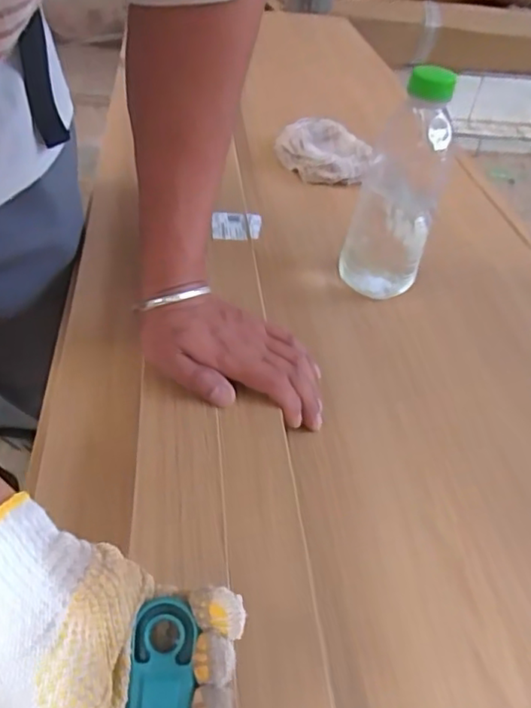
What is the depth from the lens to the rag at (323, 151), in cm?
88.1
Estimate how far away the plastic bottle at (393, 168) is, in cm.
61.2
